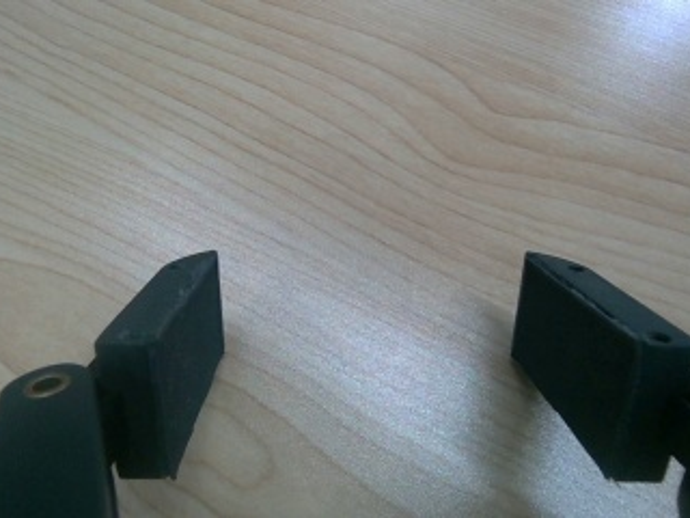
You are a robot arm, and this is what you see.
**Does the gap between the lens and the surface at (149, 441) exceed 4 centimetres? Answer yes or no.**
yes

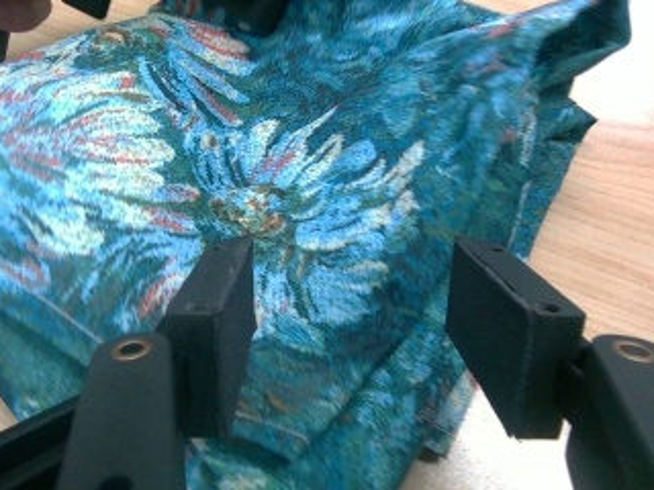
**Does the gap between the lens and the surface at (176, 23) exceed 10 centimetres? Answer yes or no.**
yes

